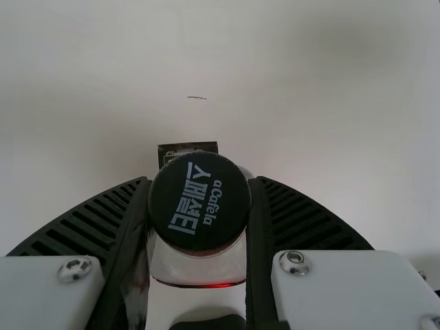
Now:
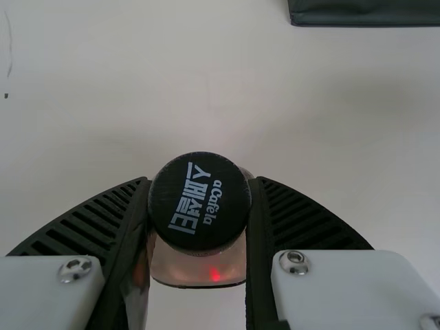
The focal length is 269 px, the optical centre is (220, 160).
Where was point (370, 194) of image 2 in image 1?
[318, 130]
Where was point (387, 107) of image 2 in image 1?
[340, 54]
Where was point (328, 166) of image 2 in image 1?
[285, 106]
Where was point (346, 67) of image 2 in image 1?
[308, 15]
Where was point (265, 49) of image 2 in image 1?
out of view
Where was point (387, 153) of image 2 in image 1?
[335, 96]
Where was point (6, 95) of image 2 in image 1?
out of view
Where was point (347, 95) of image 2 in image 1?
[306, 42]
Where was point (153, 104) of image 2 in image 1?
[128, 46]
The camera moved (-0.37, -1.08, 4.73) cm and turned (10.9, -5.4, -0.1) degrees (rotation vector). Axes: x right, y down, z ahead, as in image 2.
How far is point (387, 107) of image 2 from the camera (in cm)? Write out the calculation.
Same point in image 1: (340, 54)
Lens distortion: small
Corrected for the turn = (340, 54) rotated by (-10.9, 5.4, 0.1) degrees = (364, 106)
Parallax in x = 364 − 387 = -23 px
Pixels from centre = 364 − 220 = 144 px
Depth = (focal length × move right − pixels from centre × move ahead) / parallax = (269 × (-0.37) − 144 × 4.73) / (-23) = (-99.53 − 681.12) / (-23) = -780.65 / (-23) = 33.9 cm
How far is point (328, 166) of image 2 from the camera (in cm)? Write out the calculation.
Same point in image 1: (285, 106)
Lens distortion: small
Corrected for the turn = (285, 106) rotated by (-10.9, 5.4, 0.1) degrees = (311, 157)
Parallax in x = 311 − 328 = -17 px
Pixels from centre = 311 − 220 = 91 px
Depth = (focal length × move right − pixels from centre × move ahead) / parallax = (269 × (-0.37) − 91 × 4.73) / (-17) = (-99.53 − 430.43) / (-17) = -529.96 / (-17) = 31.2 cm
